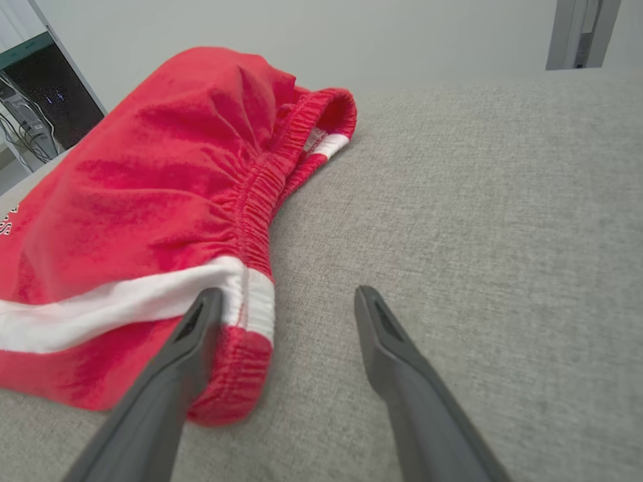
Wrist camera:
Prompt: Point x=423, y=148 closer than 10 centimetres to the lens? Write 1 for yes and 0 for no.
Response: 0

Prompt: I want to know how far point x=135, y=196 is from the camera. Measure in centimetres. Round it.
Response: About 12 centimetres from the camera.

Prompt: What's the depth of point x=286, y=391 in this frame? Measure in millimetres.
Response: That's 107 millimetres.

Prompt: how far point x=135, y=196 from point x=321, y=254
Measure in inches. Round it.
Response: Best guess: 3 inches.

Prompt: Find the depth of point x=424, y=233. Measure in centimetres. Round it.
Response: I'd estimate 15 centimetres.

